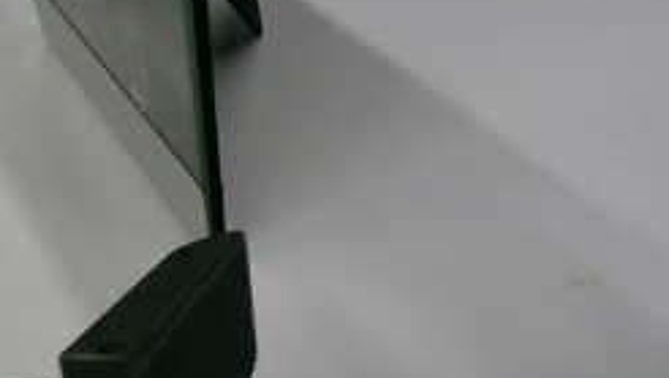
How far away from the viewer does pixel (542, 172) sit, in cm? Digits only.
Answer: 19.4
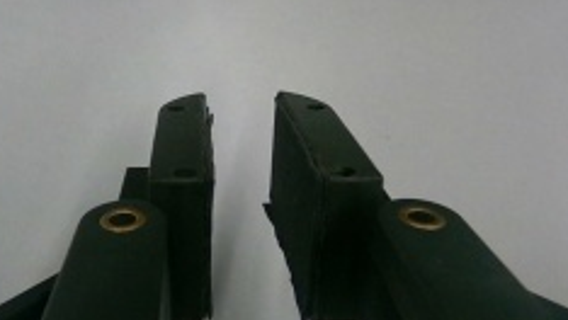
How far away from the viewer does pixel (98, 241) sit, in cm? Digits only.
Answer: 6.7
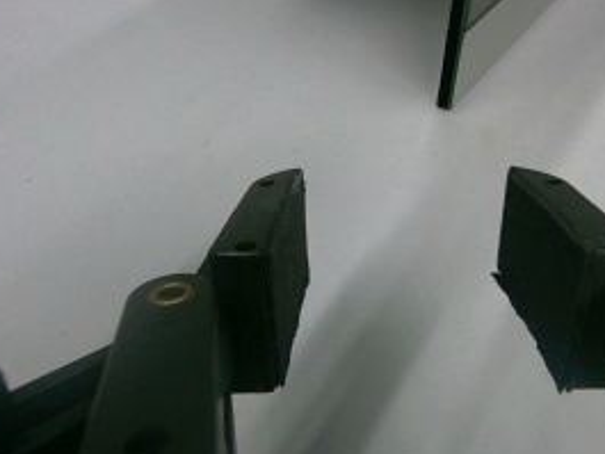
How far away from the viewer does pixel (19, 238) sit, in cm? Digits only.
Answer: 13.1
